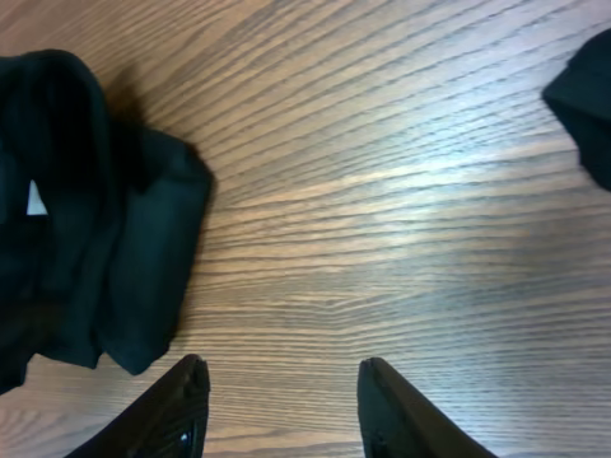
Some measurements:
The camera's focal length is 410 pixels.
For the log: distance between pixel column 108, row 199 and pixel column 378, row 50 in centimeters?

I get 19.5 cm.

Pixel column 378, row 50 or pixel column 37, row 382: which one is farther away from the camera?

The more distant is pixel column 37, row 382.

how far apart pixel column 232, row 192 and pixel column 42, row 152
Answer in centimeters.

Close to 12.5 cm.

